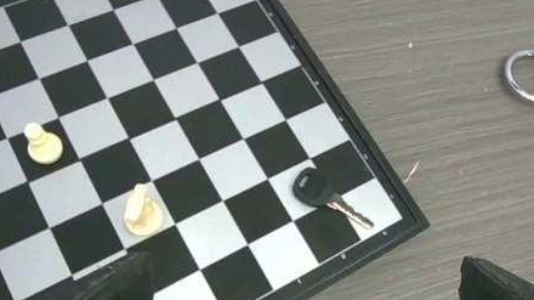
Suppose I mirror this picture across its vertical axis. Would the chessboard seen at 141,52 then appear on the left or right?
right

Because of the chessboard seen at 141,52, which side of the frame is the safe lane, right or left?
right

